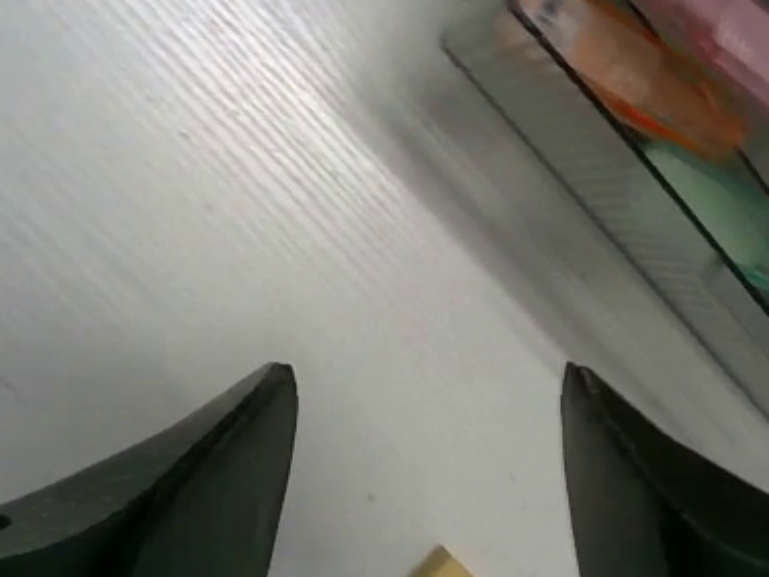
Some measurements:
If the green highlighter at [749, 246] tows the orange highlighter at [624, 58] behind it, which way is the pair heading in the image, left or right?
right
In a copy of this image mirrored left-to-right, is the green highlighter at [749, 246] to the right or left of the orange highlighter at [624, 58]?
left
